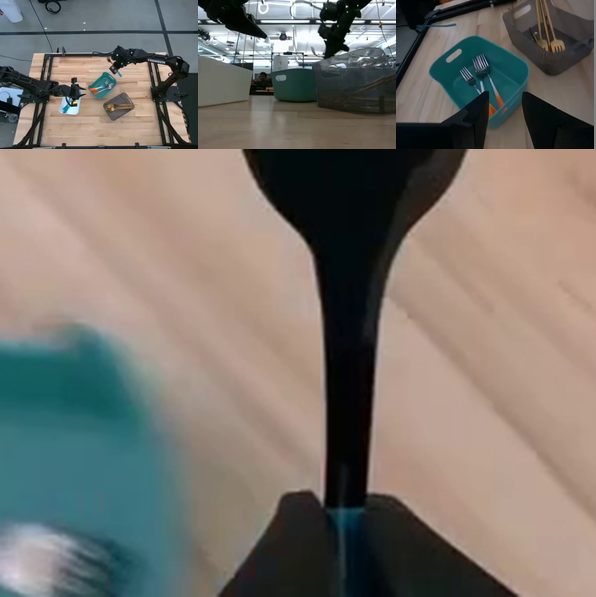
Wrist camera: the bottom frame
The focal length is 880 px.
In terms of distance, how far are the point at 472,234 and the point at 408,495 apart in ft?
0.265

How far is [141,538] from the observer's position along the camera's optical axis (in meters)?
0.255

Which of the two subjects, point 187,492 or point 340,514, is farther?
point 187,492

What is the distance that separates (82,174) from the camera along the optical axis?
0.278 meters

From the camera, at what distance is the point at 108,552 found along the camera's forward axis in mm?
255

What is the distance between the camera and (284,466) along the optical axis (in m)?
0.259

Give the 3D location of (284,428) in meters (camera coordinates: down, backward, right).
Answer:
(0.017, -0.260, -0.004)

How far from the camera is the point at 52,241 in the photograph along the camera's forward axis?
0.275 meters

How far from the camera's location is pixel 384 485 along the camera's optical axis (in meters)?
0.258

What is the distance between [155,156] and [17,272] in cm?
5.7

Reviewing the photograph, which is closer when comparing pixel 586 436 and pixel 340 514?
pixel 340 514

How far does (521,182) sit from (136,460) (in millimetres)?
143

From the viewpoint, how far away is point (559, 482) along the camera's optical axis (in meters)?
0.252

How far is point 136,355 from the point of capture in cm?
26.7

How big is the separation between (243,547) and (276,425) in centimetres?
3.7

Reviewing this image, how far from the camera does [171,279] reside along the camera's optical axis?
0.270 m

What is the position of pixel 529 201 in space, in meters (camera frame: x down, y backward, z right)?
(-0.051, -0.265, 0.070)

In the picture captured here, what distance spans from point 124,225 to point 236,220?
35 millimetres

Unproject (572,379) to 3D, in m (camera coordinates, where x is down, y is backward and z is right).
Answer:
(0.002, -0.256, 0.080)

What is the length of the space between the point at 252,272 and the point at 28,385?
77 mm
